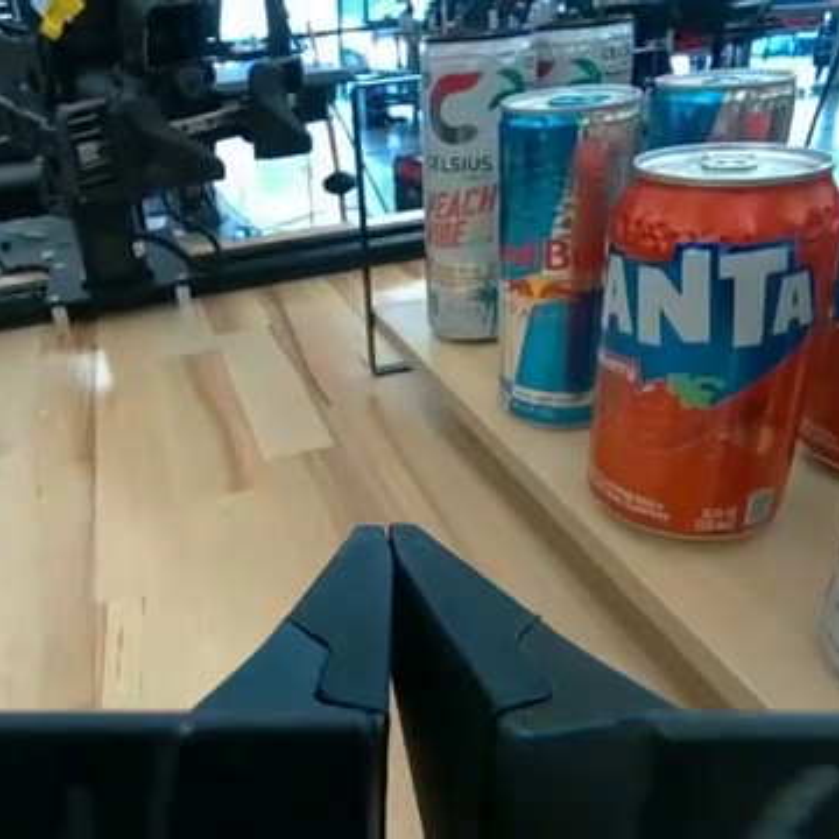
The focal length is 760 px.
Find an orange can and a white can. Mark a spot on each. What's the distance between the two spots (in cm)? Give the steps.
Orange can: pixel (730, 217), depth: about 20.6 cm
White can: pixel (476, 66), depth: about 35.0 cm
Gap in the image plane: about 11.7 cm
Depth gap = 35.0 - 20.6 = 14.4 cm
Straight-line distance = sqrt(gap in the image plane^2 + depth gap^2) = sqrt(11.7^2 + 14.4^2) = 18.6 cm
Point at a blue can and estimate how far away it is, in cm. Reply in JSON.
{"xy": [569, 127], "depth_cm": 27.3}
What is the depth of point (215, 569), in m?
0.345
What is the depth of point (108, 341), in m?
0.612
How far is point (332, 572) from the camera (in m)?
0.089
